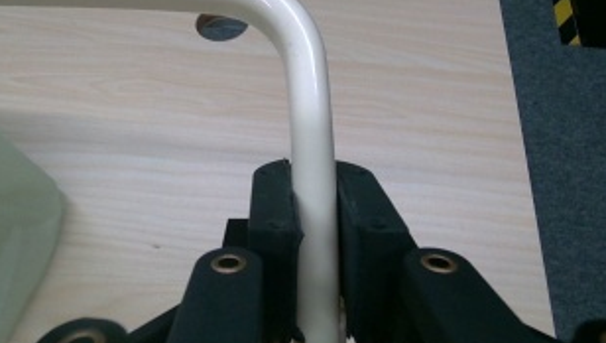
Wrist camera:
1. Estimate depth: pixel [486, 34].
Somewhere near 15.1 in.
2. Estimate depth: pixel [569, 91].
Somewhere near 49.5 in.
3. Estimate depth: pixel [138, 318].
Somewhere near 10.2 in.
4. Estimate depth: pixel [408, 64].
Somewhere near 14.4 in.
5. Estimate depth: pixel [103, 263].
Somewhere near 10.9 in.
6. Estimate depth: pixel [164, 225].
Somewhere near 11.4 in.
